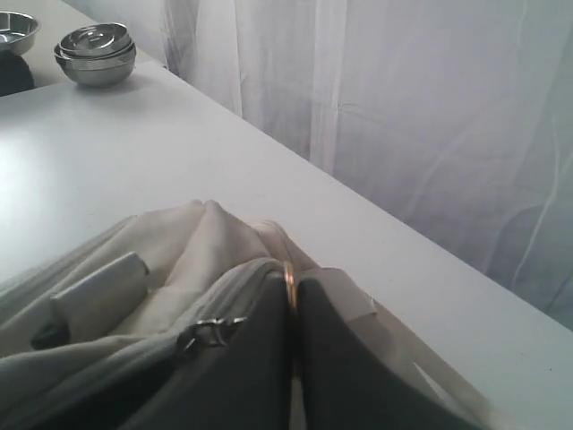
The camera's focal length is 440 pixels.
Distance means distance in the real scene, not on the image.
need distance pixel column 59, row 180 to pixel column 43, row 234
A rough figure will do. 11 cm
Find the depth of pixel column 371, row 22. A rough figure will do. 58 cm
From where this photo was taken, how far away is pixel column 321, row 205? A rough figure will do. 58 cm
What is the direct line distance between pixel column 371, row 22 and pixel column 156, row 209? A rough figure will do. 37 cm
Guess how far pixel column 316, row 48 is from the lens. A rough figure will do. 68 cm
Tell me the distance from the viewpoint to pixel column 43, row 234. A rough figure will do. 53 cm
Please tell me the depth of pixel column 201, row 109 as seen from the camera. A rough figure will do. 80 cm
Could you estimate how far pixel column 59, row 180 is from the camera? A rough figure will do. 62 cm
